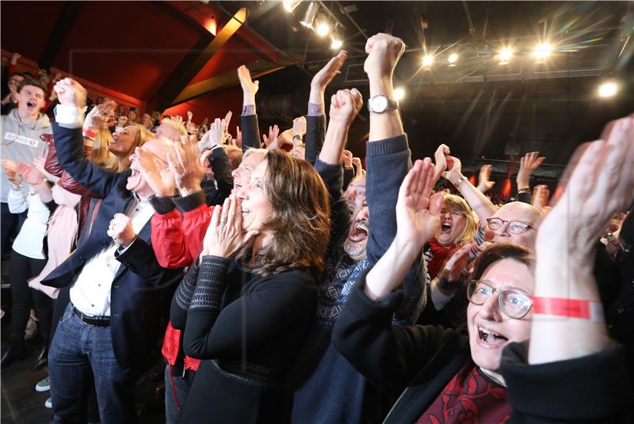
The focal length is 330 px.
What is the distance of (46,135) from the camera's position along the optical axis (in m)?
2.21

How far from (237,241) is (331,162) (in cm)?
51

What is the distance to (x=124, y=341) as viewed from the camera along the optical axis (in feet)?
4.32

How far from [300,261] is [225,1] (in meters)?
3.32

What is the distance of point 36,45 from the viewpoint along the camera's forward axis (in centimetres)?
326

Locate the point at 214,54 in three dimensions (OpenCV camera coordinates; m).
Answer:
(-0.90, -1.39, 2.94)

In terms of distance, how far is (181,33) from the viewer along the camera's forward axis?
3.07 meters

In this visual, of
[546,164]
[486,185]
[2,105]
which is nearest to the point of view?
[546,164]

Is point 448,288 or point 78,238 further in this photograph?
point 78,238

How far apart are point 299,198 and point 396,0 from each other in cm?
448

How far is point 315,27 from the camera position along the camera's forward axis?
3.49 metres

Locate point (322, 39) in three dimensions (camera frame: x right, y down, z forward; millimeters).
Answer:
(79, -2305, 4461)

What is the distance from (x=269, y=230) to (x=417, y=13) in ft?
15.6

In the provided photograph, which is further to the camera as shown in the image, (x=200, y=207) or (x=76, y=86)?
(x=76, y=86)

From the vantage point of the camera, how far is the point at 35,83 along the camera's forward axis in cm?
256

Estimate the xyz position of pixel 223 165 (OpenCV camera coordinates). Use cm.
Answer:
(-54, -27, 194)

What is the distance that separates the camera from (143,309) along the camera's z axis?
136 cm

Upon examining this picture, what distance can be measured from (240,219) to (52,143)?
1.90m

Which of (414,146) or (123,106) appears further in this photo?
(123,106)

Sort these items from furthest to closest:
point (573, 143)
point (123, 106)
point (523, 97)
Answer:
point (523, 97)
point (123, 106)
point (573, 143)

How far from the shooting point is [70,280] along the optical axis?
1.47 meters

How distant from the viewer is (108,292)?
4.45 ft

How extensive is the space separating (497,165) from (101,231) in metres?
1.94
